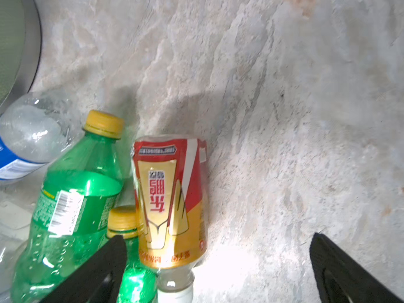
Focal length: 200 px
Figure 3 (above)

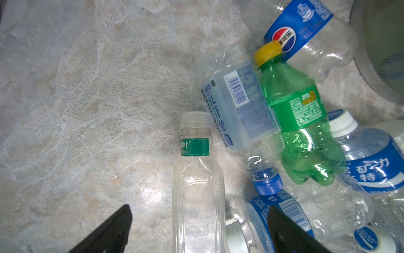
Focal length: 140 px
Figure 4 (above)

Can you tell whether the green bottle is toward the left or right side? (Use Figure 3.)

Left

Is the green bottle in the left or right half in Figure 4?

Right

